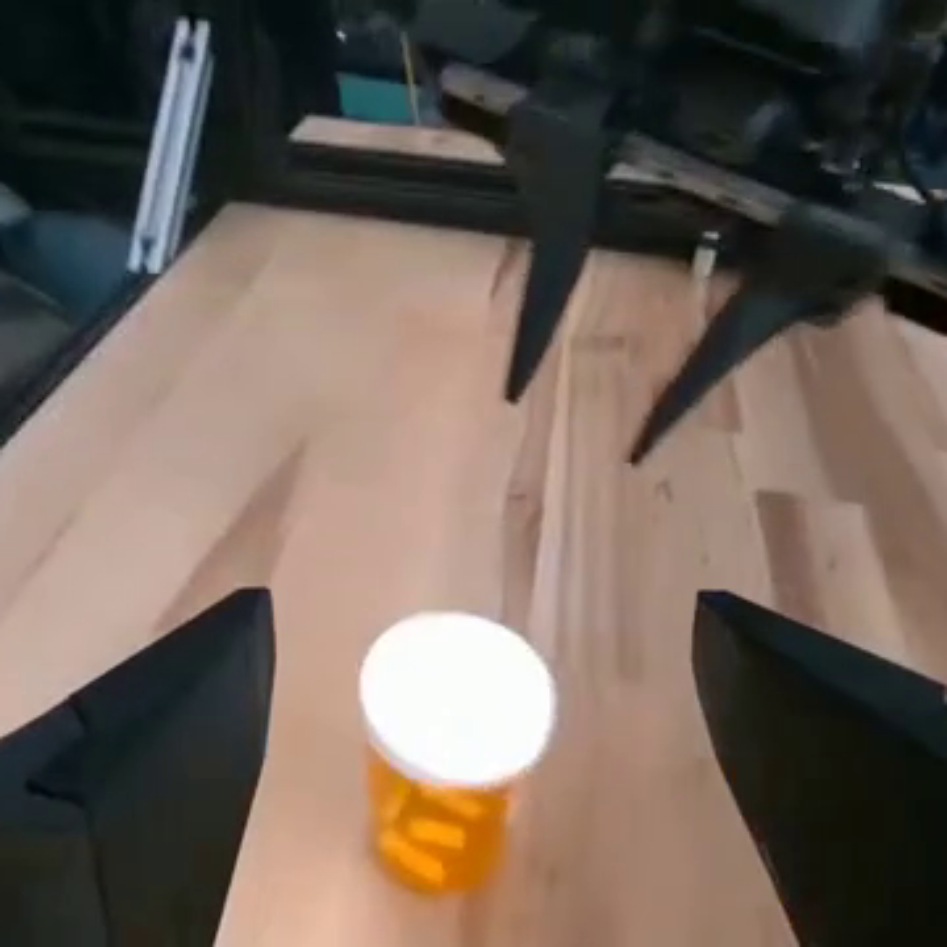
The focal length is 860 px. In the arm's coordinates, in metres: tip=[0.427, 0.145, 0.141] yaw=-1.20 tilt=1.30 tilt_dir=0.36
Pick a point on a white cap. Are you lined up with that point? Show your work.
White cap: pixel (456, 679)
Spot straight below the gripper: below the image
Error right in the image ≈ 0.001 m
Error up in the image ≈ 0.057 m
Image right, in the arm's axes = (cos(yaw), sin(yaw)) = (cos(-1.20), sin(-1.20)) = (0.362, -0.932)
Image up, in the arm's axes = (-sin(yaw), cos(yaw)) = (0.932, 0.362)
Move = error right × image right + error up × image up = 0.001 × (0.362, -0.932) + 0.057 × (0.932, 0.362) = (0.053, 0.020) m
Target = tip + move = (0.427, 0.145) + (0.053, 0.020) = (0.480, 0.165) m
Length of the move = √(0.053² + 0.020²) = 0.057 m
Lined up (within 0.02 m)? 0.057 ≥ 0.02, so no
